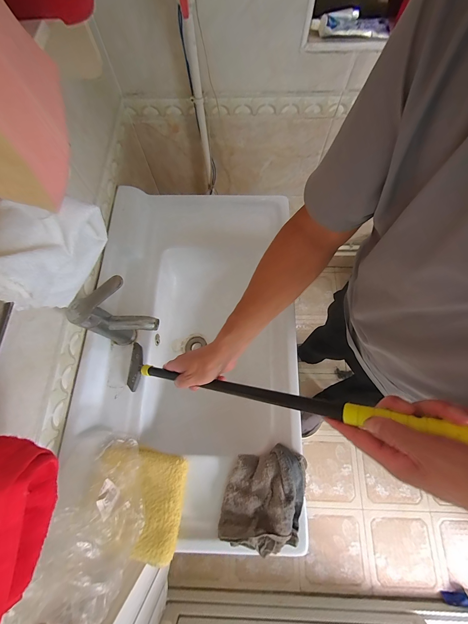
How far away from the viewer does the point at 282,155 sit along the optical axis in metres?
0.863

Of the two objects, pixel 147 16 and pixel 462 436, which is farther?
pixel 147 16

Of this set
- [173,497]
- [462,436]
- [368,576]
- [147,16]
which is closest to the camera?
[462,436]

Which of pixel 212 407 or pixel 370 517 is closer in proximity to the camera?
pixel 212 407

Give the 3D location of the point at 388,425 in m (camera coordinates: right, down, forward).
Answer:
(0.153, 0.113, 0.252)

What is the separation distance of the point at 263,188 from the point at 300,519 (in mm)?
996

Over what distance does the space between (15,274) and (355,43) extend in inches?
33.05

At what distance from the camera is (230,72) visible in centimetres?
63.5

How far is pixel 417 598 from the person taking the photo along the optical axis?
1.032m

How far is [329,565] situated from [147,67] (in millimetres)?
1883

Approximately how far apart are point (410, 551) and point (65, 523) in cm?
145.4

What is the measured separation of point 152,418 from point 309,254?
479 mm

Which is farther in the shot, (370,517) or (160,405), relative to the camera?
(370,517)

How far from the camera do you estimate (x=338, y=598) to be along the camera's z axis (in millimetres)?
1046

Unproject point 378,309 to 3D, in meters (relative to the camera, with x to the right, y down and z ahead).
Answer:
(0.193, -0.003, 0.338)

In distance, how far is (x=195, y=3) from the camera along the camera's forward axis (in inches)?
20.00

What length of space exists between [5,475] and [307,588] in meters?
1.442

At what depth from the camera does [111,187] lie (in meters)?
0.652

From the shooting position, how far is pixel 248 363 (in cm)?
58.1

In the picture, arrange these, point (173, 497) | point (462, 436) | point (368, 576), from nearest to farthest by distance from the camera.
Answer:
point (462, 436), point (173, 497), point (368, 576)

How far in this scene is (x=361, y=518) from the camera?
45.13 inches

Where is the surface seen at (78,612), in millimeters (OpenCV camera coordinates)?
(-204, 394, 333)

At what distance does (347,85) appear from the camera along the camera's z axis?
0.663 metres
